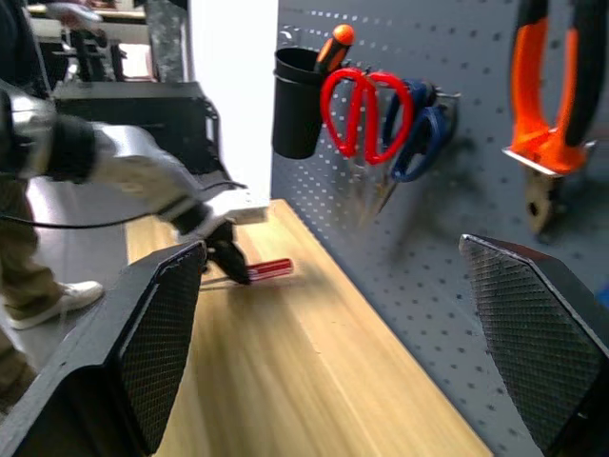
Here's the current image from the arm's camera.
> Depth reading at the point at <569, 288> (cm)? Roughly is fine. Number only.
7
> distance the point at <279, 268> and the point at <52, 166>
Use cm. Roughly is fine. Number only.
30
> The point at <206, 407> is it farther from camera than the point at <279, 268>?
No
